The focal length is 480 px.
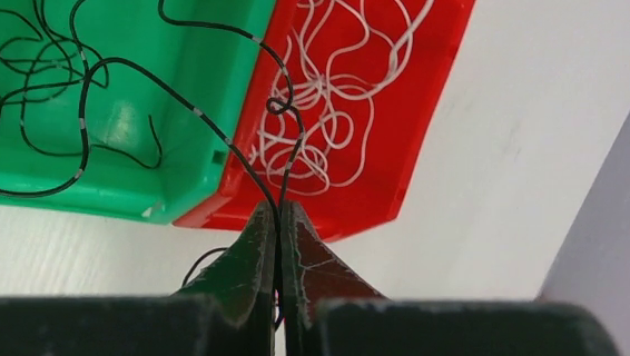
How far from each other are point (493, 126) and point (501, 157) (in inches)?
1.46

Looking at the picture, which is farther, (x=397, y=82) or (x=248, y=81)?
(x=397, y=82)

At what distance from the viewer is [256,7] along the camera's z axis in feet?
0.685

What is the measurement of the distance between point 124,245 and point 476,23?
0.311 metres

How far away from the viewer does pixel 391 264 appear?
16.85 inches

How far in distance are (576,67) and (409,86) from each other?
270 mm

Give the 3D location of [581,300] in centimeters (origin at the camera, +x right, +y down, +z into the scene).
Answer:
(32.2, 14.8, 61.0)

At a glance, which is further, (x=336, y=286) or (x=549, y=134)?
(x=549, y=134)

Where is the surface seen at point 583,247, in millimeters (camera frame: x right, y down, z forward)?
(332, 85, 621)

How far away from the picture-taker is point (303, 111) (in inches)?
12.10

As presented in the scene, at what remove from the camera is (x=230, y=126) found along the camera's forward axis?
0.725 feet

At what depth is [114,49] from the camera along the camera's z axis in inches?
9.79

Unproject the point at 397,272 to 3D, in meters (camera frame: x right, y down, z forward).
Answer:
(0.073, 0.083, 0.436)

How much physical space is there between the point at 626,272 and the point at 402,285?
312 mm

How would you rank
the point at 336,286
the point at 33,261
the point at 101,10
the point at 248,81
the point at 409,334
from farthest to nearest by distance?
the point at 33,261 > the point at 101,10 > the point at 248,81 > the point at 336,286 > the point at 409,334

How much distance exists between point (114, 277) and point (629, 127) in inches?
24.16

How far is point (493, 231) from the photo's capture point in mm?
490

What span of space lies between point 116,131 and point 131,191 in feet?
0.141

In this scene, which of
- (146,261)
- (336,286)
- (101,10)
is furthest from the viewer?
(146,261)

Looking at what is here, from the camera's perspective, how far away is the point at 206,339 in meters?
0.035

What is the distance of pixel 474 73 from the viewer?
0.403 m

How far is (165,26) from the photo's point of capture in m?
0.258

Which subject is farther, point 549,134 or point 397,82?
point 549,134
